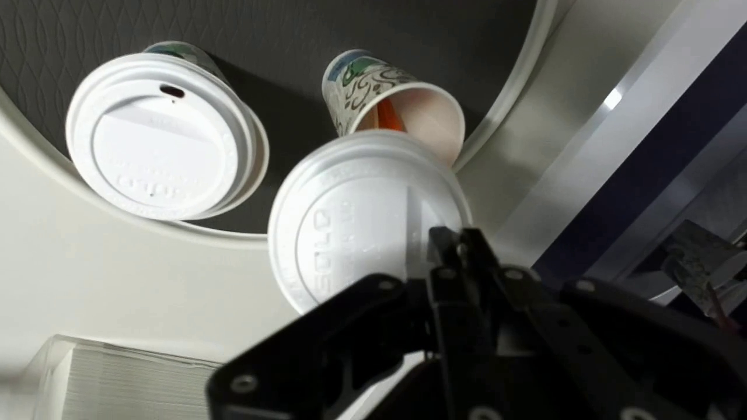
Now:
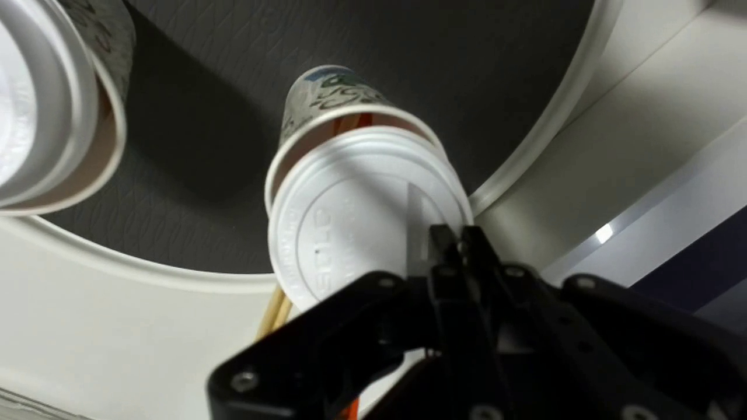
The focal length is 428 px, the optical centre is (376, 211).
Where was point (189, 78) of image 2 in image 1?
[260, 92]
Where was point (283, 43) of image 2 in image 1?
[319, 45]
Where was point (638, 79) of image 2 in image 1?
out of view
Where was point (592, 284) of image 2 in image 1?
on the gripper
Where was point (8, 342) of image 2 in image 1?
[177, 320]
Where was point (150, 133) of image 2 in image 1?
hidden
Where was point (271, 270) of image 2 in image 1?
hidden
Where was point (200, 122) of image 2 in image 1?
[274, 122]
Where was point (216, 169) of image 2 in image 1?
[292, 153]
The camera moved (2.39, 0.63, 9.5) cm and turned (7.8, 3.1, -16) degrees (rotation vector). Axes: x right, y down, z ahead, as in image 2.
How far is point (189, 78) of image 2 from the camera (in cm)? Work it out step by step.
Same point in image 1: (260, 92)
Lens distortion: small
With the camera's turn undone = (260, 92) rotated by (-7.8, -3.1, 16) degrees = (268, 121)
Disparity in x = 268 - 189 = 79 px
Pixels from centre = 268 - 376 = -108 px
Depth = (focal length * move right - pixels from centre * move ahead) / disparity = (428 * 2.39 - (-108) * 9.5) / 79 = (1022.92 - (-1026)) / 79 = 2048.92 / 79 = 25.9 cm
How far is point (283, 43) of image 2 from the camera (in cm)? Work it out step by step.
Same point in image 1: (319, 45)
Lens distortion: small
With the camera's turn undone = (319, 45) rotated by (-7.8, -3.1, 16) degrees = (337, 96)
Disparity in x = 337 - 283 = 54 px
Pixels from centre = 337 - 376 = -39 px
Depth = (focal length * move right - pixels from centre * move ahead) / disparity = (428 * 2.39 - (-39) * 9.5) / 54 = (1022.92 - (-370.5)) / 54 = 1393.42 / 54 = 25.8 cm
